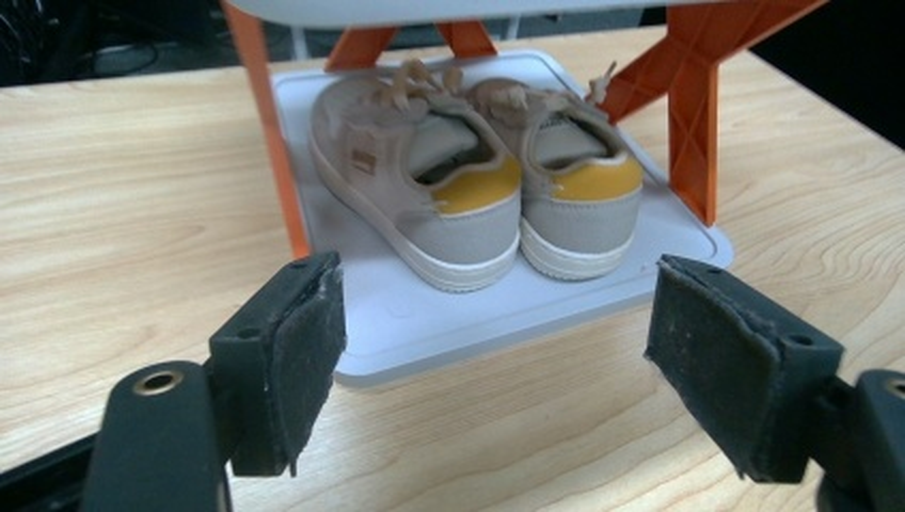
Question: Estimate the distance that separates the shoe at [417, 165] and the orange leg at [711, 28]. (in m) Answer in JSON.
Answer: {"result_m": 0.182}

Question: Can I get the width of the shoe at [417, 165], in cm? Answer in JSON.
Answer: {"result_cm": 8.3}

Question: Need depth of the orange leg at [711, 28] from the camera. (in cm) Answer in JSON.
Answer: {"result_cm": 25.2}

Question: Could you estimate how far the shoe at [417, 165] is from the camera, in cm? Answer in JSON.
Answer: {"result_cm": 21.9}

